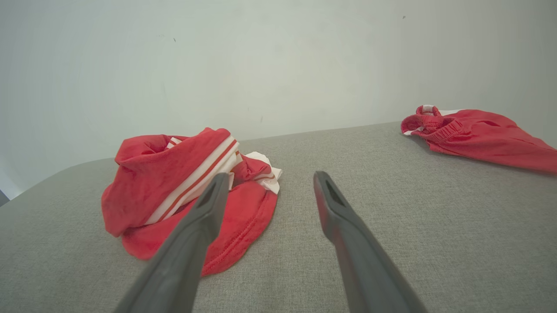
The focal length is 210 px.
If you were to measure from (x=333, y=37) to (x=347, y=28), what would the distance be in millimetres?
37

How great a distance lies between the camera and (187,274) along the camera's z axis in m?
0.07

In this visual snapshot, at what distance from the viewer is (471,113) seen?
0.36m

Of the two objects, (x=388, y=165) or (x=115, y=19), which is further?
(x=115, y=19)

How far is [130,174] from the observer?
0.679 ft

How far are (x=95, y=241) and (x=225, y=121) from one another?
468 millimetres

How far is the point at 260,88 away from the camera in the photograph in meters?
0.60

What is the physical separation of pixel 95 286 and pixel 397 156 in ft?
1.37

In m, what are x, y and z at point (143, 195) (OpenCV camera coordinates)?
(-0.139, 0.023, 0.215)

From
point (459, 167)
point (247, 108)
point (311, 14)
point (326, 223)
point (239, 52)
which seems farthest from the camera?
point (247, 108)

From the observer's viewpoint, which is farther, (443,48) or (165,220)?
(443,48)

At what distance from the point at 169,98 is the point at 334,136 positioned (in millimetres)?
508

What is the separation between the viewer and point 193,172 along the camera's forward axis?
21.7 cm

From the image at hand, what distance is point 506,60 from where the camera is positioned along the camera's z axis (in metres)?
0.51

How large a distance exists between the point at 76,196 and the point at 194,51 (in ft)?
1.45

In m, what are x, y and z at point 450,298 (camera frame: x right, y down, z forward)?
(0.132, 0.098, 0.159)

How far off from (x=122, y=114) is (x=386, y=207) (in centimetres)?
79.5

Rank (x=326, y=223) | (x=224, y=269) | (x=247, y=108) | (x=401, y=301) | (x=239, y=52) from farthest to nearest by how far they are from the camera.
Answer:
(x=247, y=108) → (x=239, y=52) → (x=224, y=269) → (x=326, y=223) → (x=401, y=301)

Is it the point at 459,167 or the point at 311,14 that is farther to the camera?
the point at 311,14

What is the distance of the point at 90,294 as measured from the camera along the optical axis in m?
0.21

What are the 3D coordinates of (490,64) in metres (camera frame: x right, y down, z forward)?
(0.544, -0.279, 0.523)

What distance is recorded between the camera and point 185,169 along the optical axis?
0.700 feet

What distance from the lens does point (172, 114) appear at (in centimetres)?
65.9
